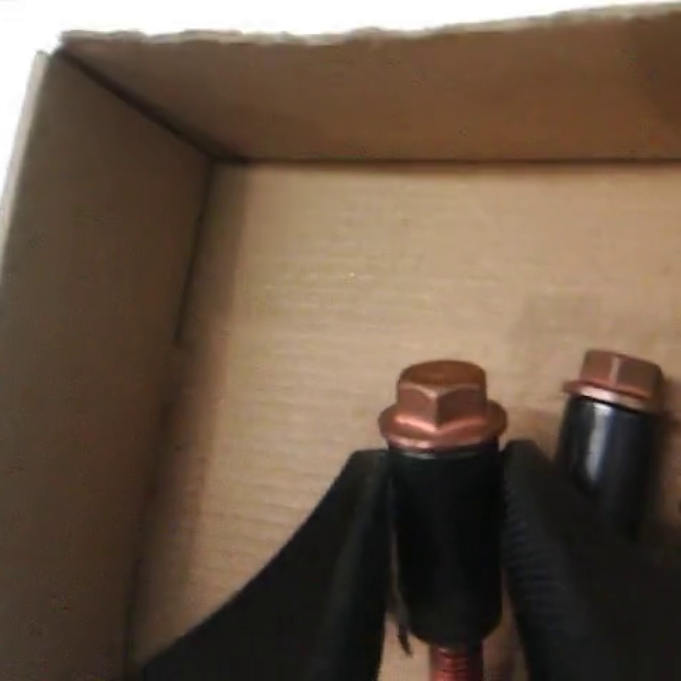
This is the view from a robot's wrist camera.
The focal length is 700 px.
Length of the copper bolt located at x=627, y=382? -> 1.5 cm.
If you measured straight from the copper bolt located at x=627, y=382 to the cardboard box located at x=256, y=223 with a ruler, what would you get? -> 9.7 cm.
